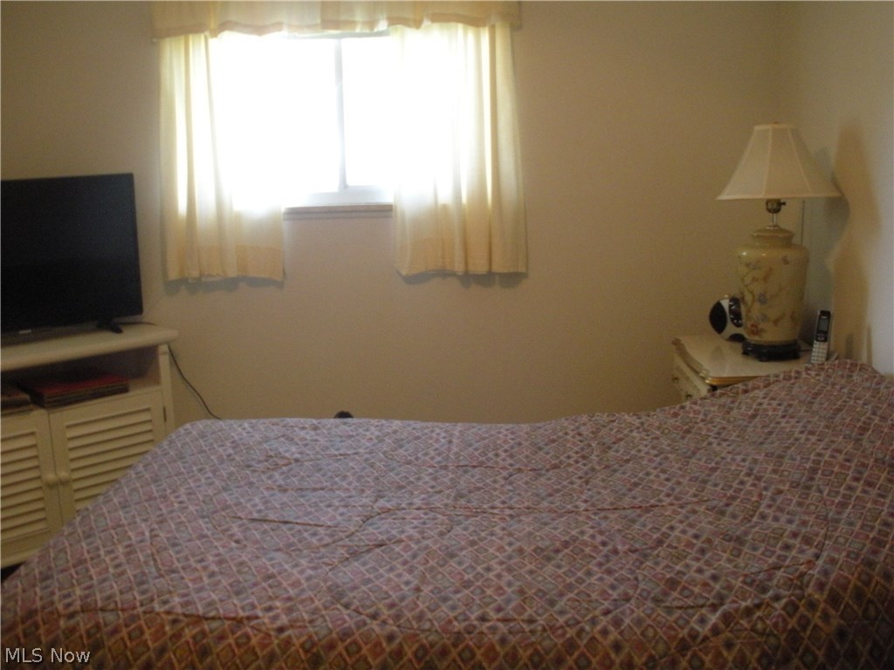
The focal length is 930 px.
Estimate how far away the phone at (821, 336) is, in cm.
280.0
